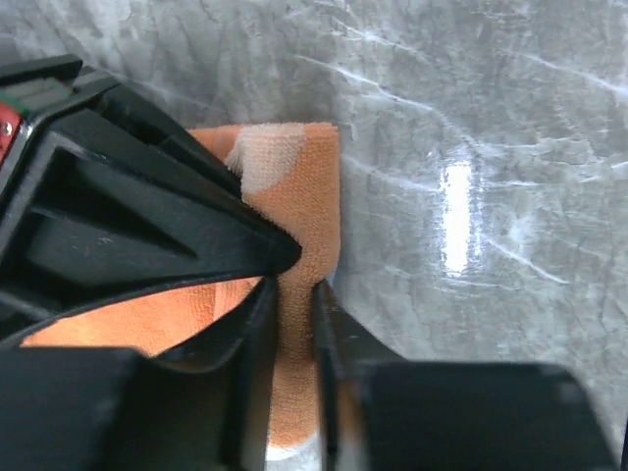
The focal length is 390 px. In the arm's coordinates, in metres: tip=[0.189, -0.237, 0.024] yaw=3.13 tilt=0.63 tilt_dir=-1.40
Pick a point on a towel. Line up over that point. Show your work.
Towel: pixel (285, 162)
Where the gripper would land: (297, 283)
Offset right in the picture ≈ -0.003 m
Offset up in the picture ≈ 0.047 m
Picture right, in the arm's axes = (cos(yaw), sin(yaw)) = (cos(3.13), sin(3.13)) = (-1.000, 0.012)
Picture up, in the arm's axes = (-sin(yaw), cos(yaw)) = (-0.012, -1.000)
Move = offset right × picture right + offset up × picture up = -0.003 × (-1.000, 0.012) + 0.047 × (-0.012, -1.000) = (0.002, -0.047) m
New position = tip + move = (0.189, -0.237) + (0.002, -0.047) = (0.191, -0.284) m
Distance to move = √(0.002² + (-0.047)²) = 0.047 m
Lined up before the move (within 0.02 m)? 0.047 ≥ 0.02, so no
